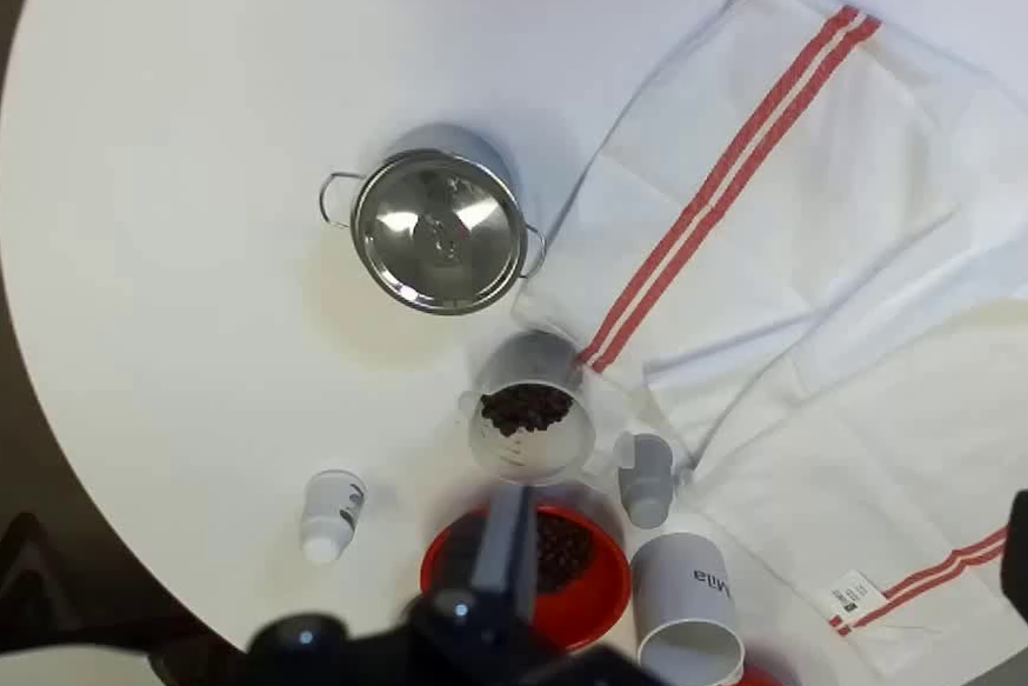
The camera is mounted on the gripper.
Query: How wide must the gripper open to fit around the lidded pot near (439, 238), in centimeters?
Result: 10.1
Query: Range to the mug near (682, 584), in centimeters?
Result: 67.9
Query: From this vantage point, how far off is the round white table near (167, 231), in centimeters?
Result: 56.9
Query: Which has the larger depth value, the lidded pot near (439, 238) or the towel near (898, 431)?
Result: towel
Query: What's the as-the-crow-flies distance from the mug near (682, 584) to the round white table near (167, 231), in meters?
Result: 0.445
